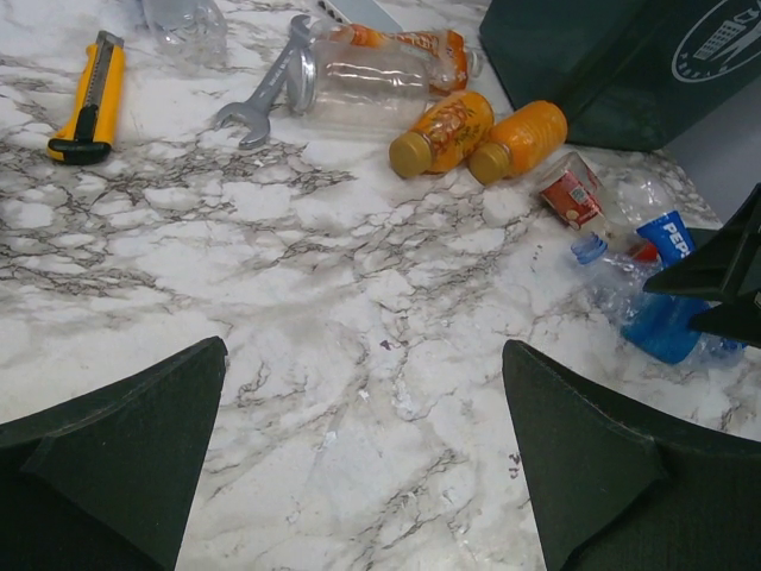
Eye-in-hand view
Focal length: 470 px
What distance is the yellow utility knife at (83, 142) from the robot's fingertips?
(A) 31.6 centimetres
(B) 17.3 centimetres
(C) 5.2 centimetres
(D) 9.4 centimetres
-> A
tcp to the wrench along the approach axis, how far
(A) 121.3 centimetres
(B) 62.6 centimetres
(C) 16.6 centimetres
(D) 32.3 centimetres
-> D
Operator question: is the wrench to the gripper's left in this view?
(A) Yes
(B) No
-> A
